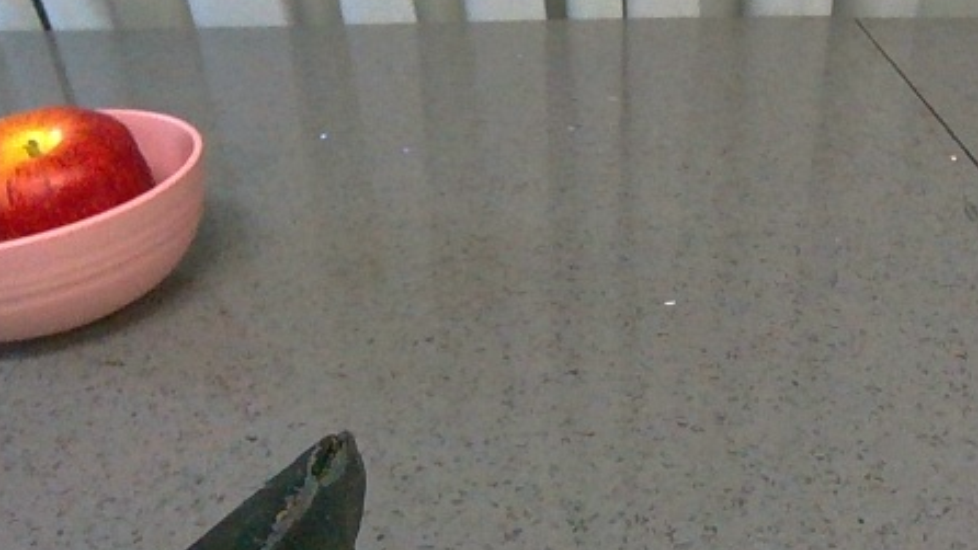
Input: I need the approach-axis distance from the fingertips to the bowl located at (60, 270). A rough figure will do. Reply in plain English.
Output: The gripper's remaining advance to be level with the bowl located at (60, 270) is 0.17 m.
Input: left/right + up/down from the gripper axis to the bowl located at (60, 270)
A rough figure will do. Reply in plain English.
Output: The sideways and vertical offset from the gripper's axis to the bowl located at (60, 270) is 0.19 m left and 0.08 m down.
